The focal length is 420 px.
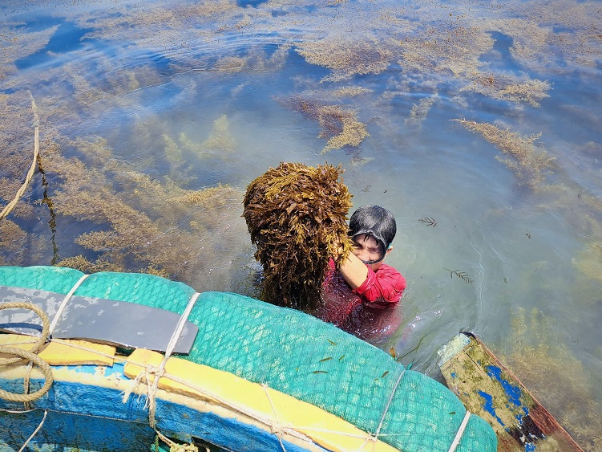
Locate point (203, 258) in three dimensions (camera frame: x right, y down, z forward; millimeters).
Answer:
(-1081, 354, 4596)

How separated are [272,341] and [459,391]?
1.70m

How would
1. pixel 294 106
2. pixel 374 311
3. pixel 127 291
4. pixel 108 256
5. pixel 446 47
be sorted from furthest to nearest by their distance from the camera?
1. pixel 446 47
2. pixel 294 106
3. pixel 108 256
4. pixel 374 311
5. pixel 127 291

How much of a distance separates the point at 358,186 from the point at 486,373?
112 inches

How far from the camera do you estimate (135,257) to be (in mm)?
4510

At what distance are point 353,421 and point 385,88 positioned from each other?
6.18 metres

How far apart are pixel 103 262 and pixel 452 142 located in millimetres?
4869

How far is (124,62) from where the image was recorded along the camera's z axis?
298 inches

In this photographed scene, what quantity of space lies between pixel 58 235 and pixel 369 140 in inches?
166

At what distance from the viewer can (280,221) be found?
8.19 feet

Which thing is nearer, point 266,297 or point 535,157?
point 266,297

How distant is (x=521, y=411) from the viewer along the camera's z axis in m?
2.93

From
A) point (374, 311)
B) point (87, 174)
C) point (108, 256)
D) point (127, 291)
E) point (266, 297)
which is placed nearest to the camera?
point (127, 291)

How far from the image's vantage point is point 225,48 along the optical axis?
806cm

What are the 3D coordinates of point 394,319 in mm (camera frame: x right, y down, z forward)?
(901, 903, 4035)

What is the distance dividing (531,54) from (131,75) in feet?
23.5

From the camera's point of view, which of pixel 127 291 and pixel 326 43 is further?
pixel 326 43

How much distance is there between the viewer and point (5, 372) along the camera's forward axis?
196 cm

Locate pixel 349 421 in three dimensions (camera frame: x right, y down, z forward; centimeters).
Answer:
(22, 88, 188)

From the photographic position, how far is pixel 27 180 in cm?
356

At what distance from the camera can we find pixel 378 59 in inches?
304

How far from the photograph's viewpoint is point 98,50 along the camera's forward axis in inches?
309

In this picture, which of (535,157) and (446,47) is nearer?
(535,157)
